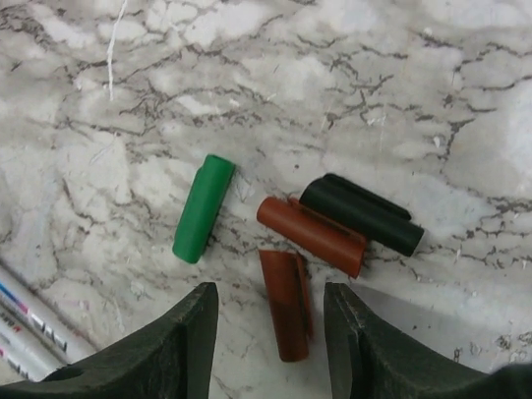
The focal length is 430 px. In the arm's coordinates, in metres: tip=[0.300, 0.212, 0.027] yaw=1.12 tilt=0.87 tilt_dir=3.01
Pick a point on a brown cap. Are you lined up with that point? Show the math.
Brown cap: pixel (284, 314)
Spot straight below the gripper: (279, 287)
Gap right in the picture ≈ 0.001 m
Gap up in the picture ≈ -0.011 m
Picture right, in the arm's axes = (cos(yaw), sin(yaw)) = (cos(1.12), sin(1.12)) = (0.436, 0.900)
Picture up, in the arm's axes = (-sin(yaw), cos(yaw)) = (-0.900, 0.436)
Move = gap right × picture right + gap up × picture up = 0.001 × (0.436, 0.900) + (-0.011) × (-0.900, 0.436) = (0.010, -0.004) m
Goal = tip + move = (0.300, 0.212) + (0.010, -0.004) = (0.310, 0.208) m
Length of the move = √(0.010² + (-0.004)²) = 0.011 m
Lined up (within 0.02 m)? 0.011 < 0.02, so yes
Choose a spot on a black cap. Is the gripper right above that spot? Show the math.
Black cap: pixel (361, 214)
Spot straight below the gripper: (279, 287)
Gap right in the picture ≈ 0.030 m
Gap up in the picture ≈ 0.027 m
Picture right, in the arm's axes = (cos(yaw), sin(yaw)) = (cos(1.12), sin(1.12)) = (0.436, 0.900)
Picture up, in the arm's axes = (-sin(yaw), cos(yaw)) = (-0.900, 0.436)
Move = gap right × picture right + gap up × picture up = 0.030 × (0.436, 0.900) + 0.027 × (-0.900, 0.436) = (-0.011, 0.039) m
Goal = tip + move = (0.300, 0.212) + (-0.011, 0.039) = (0.289, 0.251) m
Length of the move = √((-0.011)² + 0.039²) = 0.041 m
Lined up (within 0.02 m)? 0.041 ≥ 0.02, so no
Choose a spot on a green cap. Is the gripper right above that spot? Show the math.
Green cap: pixel (203, 208)
Spot straight below the gripper: (279, 287)
Gap right in the picture ≈ -0.030 m
Gap up in the picture ≈ 0.029 m
Picture right, in the arm's axes = (cos(yaw), sin(yaw)) = (cos(1.12), sin(1.12)) = (0.436, 0.900)
Picture up, in the arm's axes = (-sin(yaw), cos(yaw)) = (-0.900, 0.436)
Move = gap right × picture right + gap up × picture up = -0.030 × (0.436, 0.900) + 0.029 × (-0.900, 0.436) = (-0.039, -0.014) m
Goal = tip + move = (0.300, 0.212) + (-0.039, -0.014) = (0.261, 0.198) m
Length of the move = √((-0.039)² + (-0.014)²) = 0.041 m
Lined up (within 0.02 m)? 0.041 ≥ 0.02, so no
